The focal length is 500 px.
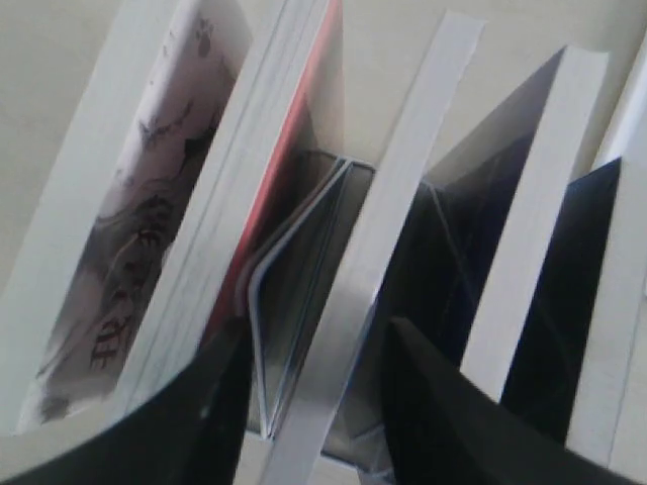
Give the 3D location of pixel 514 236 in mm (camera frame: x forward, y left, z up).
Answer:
(127, -49, -4)

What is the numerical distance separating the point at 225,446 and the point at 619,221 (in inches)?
4.11

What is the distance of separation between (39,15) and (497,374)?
0.408 m

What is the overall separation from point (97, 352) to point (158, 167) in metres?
0.058

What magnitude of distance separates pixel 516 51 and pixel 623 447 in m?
0.266

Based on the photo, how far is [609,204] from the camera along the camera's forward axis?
0.128 metres

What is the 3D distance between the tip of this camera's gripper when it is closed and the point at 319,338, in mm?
4

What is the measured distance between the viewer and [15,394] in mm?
124

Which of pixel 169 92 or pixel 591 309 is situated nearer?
pixel 591 309

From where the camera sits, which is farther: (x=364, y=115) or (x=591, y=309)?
(x=364, y=115)

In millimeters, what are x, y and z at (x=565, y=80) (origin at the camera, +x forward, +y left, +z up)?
(134, -65, 38)

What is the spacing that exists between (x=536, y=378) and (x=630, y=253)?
0.042m

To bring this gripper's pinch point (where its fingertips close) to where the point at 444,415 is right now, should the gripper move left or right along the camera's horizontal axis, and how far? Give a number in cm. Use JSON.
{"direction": "right", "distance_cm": 2.0}

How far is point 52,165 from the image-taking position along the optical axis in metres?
0.354

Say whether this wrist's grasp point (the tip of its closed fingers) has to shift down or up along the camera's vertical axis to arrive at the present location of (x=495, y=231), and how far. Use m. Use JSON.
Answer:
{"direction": "up", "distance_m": 0.029}

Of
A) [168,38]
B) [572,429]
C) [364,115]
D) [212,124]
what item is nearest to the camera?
[572,429]

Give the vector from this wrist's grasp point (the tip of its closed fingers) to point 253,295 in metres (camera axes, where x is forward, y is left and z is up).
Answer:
(0.032, 0.020, 0.010)

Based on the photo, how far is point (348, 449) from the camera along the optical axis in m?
0.309

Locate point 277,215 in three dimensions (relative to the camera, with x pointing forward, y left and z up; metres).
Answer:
(0.169, 0.015, 0.002)

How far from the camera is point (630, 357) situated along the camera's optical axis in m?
0.118

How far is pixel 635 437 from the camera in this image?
0.998 feet

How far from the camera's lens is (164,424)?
7.3 centimetres

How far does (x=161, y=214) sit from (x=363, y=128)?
212mm

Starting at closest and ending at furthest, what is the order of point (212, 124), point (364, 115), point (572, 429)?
point (572, 429) → point (212, 124) → point (364, 115)

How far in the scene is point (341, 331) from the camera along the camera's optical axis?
123 mm

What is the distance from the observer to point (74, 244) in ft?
0.431

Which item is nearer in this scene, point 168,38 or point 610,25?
point 168,38
